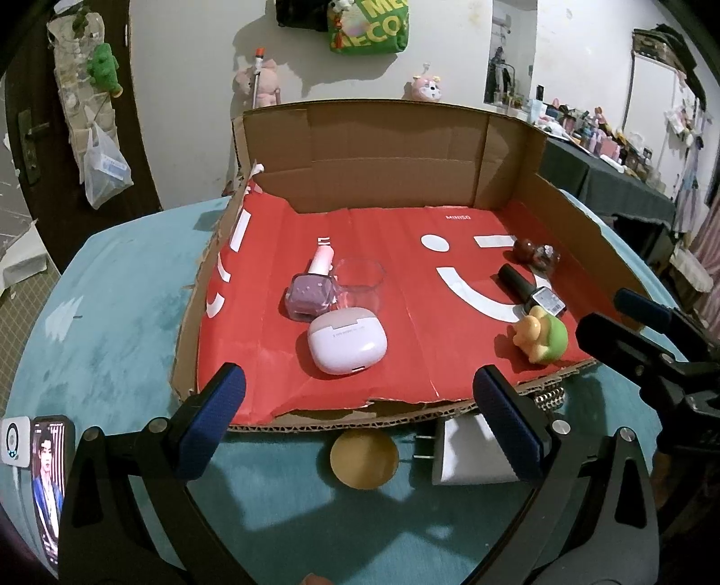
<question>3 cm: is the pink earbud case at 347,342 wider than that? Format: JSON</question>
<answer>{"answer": true}</answer>
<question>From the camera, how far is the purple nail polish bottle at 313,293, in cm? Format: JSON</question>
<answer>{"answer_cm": 20.8}</answer>
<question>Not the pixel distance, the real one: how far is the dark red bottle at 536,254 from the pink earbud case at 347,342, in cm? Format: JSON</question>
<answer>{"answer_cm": 23.2}</answer>
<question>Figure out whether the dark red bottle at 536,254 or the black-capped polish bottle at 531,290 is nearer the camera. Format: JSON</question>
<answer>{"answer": "black-capped polish bottle"}</answer>
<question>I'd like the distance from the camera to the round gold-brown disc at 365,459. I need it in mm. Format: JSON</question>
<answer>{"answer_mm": 130}</answer>
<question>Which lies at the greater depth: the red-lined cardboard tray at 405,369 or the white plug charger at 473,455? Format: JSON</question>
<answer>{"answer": "red-lined cardboard tray"}</answer>
